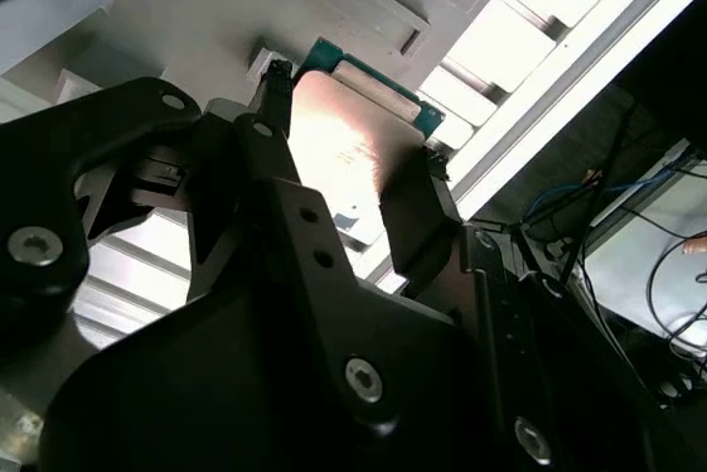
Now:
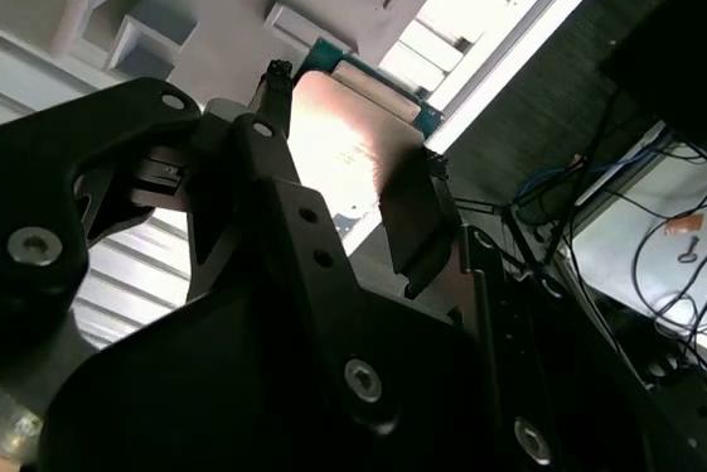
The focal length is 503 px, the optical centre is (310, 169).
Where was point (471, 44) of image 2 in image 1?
[507, 94]
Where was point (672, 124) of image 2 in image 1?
[697, 143]
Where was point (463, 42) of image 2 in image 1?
[496, 90]
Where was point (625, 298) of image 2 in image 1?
[639, 319]
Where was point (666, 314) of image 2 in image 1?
[681, 335]
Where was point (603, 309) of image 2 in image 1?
[613, 328]
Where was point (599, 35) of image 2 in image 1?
hidden
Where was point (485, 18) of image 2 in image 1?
[527, 63]
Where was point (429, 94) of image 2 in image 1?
[453, 151]
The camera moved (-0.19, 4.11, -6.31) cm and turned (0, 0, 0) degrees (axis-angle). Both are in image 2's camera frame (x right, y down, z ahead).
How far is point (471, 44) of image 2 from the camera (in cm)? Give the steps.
In image 1: (507, 94)
Lens distortion: small
Without the rotation = (507, 94) rotated by (0, 0, 0) degrees = (507, 94)
Parallax in y = 94 - 44 = 50 px
Pixels from centre = 94 - 169 = -75 px
Depth = (focal length * move down - pixels from centre * move ahead) / parallax = (503 * 4.11 - (-75) * (-6.31)) / 50 = (2067.33 - 473.25) / 50 = 1594.08 / 50 = 31.9 cm
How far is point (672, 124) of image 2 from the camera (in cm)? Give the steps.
In image 1: (697, 143)
Lens distortion: small
Without the rotation = (697, 143) rotated by (0, 0, 0) degrees = (697, 143)
Parallax in x = 697 - 672 = 25 px
Pixels from centre = 697 - 310 = 387 px
Depth = (focal length * move right - pixels from centre * move ahead) / parallax = (503 * (-0.19) - 387 * (-6.31)) / 25 = (-95.57 - (-2441.97)) / 25 = 2346.4 / 25 = 93.9 cm
